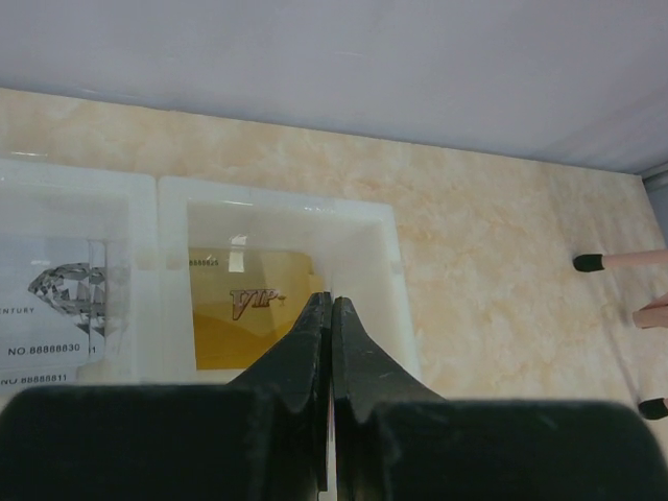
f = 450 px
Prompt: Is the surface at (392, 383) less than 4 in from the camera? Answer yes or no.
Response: yes

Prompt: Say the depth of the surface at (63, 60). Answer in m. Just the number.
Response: 0.222

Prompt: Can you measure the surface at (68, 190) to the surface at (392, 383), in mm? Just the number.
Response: 136

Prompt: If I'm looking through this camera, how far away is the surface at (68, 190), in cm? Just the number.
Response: 15.5

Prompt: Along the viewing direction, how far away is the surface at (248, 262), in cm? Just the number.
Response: 23.9

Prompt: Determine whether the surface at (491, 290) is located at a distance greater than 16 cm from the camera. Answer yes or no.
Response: yes

